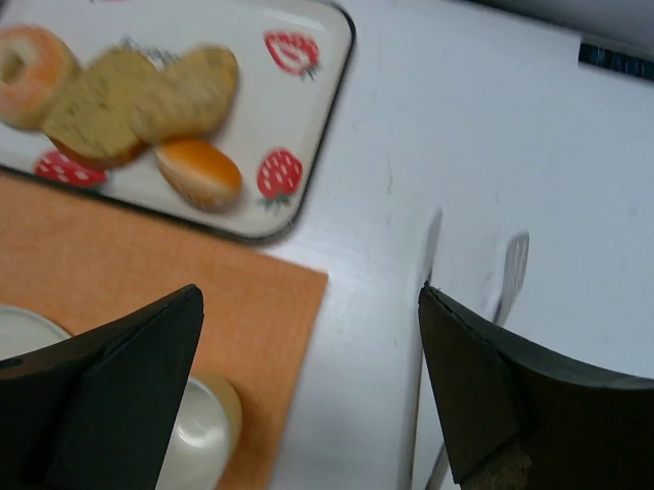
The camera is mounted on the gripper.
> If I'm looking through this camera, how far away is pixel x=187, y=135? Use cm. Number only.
36.4
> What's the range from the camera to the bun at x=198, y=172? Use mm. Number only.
341
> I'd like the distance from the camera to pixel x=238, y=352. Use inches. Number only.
13.6
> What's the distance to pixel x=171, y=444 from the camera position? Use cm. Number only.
27.0
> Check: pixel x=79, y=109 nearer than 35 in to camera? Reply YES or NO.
YES.
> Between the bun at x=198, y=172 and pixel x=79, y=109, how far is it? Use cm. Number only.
14.8
